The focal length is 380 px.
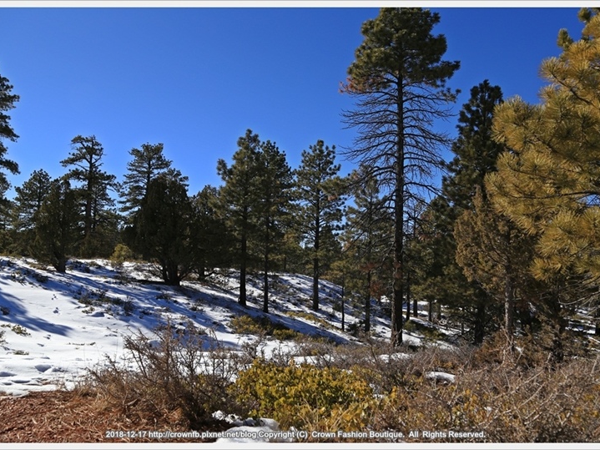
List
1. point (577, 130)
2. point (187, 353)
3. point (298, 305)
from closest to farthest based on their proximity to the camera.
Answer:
point (187, 353)
point (577, 130)
point (298, 305)

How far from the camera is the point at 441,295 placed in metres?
14.4

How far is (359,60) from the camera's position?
1030cm

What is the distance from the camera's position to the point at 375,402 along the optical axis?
8.96 ft

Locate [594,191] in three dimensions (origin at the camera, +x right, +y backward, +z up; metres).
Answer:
(3.14, -4.14, 0.36)

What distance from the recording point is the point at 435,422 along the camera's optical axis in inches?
97.8

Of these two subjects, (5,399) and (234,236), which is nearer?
(5,399)

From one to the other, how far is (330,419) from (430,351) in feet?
12.9

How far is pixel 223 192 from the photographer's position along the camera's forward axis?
1865 centimetres

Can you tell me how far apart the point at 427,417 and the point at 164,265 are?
17.3 m

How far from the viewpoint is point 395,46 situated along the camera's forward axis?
10179 mm

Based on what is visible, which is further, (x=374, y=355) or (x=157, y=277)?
(x=157, y=277)

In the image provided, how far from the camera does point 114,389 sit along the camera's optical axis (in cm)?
312

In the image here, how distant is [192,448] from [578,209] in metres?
4.53

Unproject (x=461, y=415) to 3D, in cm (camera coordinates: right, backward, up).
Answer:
(105, -251, -124)

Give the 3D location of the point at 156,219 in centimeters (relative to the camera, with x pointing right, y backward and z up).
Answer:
(-657, -1713, 23)

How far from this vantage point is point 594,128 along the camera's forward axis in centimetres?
384

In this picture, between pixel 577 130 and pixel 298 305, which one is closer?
pixel 577 130

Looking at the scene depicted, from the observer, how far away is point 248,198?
1831 cm

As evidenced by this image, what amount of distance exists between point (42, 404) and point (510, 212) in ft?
17.7

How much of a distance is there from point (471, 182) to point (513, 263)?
17.4 feet

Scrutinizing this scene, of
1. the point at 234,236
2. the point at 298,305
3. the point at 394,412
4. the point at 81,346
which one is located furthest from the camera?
the point at 298,305

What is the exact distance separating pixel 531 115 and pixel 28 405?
566 cm
